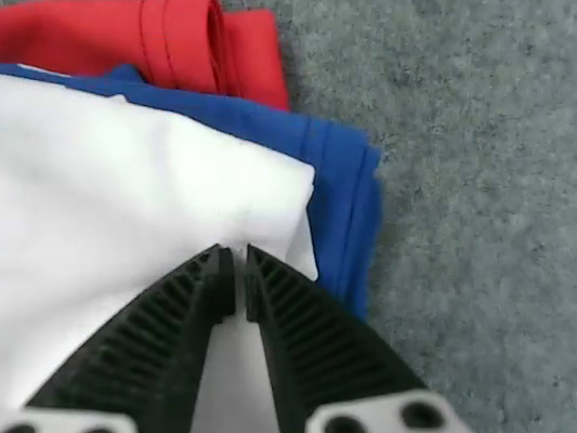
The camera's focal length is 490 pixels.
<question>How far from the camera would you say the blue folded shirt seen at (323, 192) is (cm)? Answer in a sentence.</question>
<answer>The z-distance from the camera to the blue folded shirt seen at (323, 192) is 15.9 centimeters.</answer>
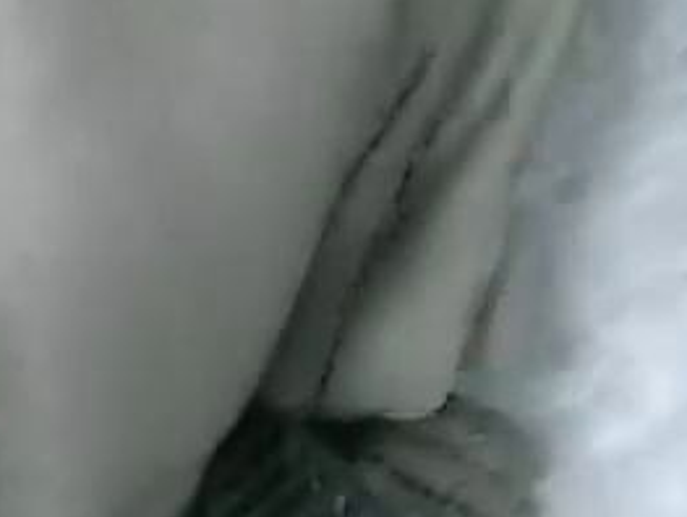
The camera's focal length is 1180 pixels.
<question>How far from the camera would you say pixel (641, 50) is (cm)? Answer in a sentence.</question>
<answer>The z-distance from the camera to pixel (641, 50) is 14.1 centimeters.</answer>
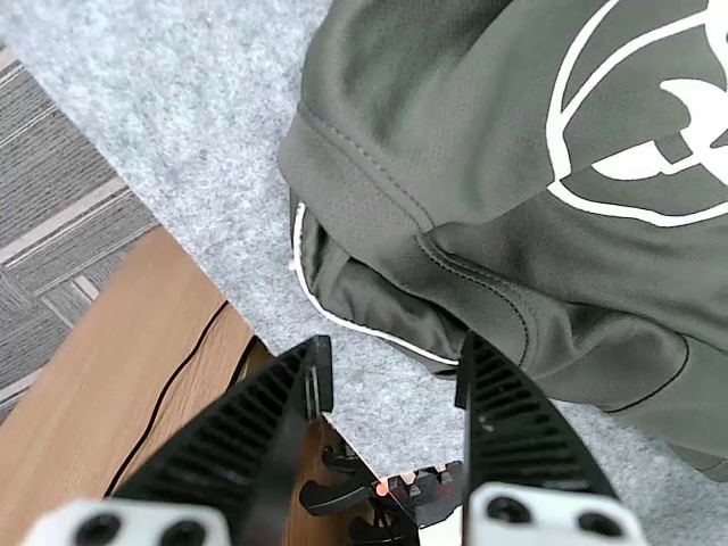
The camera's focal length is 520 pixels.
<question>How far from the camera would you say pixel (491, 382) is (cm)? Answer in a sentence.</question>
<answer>The z-distance from the camera to pixel (491, 382) is 10.7 centimeters.</answer>
